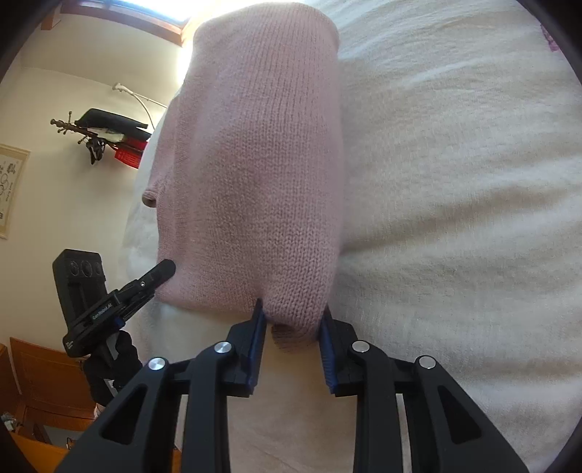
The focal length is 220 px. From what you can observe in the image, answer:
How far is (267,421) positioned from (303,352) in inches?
2.68

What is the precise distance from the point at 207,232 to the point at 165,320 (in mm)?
161

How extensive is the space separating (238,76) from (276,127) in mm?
51

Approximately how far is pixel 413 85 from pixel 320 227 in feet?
0.372

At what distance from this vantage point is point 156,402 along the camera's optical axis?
0.150 feet

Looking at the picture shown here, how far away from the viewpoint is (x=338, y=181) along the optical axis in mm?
111

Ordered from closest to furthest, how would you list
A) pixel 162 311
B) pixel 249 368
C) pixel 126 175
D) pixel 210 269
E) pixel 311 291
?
1. pixel 249 368
2. pixel 311 291
3. pixel 210 269
4. pixel 162 311
5. pixel 126 175

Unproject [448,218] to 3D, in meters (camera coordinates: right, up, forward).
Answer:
(0.072, 0.014, 0.083)

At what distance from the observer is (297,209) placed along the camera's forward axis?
0.340 feet

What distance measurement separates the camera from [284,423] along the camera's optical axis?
114 mm

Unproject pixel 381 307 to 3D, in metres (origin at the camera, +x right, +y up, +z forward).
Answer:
(0.044, -0.029, 0.099)

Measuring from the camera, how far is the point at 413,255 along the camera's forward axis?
93 mm

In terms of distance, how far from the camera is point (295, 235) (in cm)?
10.3

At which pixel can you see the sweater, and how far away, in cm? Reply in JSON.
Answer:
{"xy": [255, 164], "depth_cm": 10.8}

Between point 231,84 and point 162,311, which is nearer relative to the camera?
point 231,84

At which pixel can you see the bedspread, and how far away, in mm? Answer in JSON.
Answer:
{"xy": [455, 218], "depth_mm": 81}

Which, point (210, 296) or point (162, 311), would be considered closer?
point (210, 296)

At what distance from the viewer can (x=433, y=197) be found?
0.089 metres

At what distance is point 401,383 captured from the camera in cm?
6.1

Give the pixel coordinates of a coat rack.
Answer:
(102, 131)
